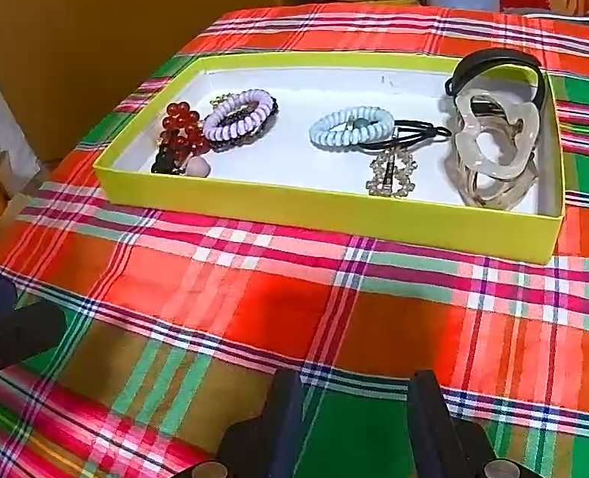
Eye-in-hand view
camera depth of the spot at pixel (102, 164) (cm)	29.3
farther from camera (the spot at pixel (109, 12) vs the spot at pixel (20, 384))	spot at pixel (109, 12)
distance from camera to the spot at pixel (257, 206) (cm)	25.4
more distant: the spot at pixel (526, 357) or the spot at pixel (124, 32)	spot at pixel (124, 32)
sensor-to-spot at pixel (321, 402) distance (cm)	18.7
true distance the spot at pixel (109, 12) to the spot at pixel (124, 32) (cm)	5.7
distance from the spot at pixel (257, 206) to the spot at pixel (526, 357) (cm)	15.8
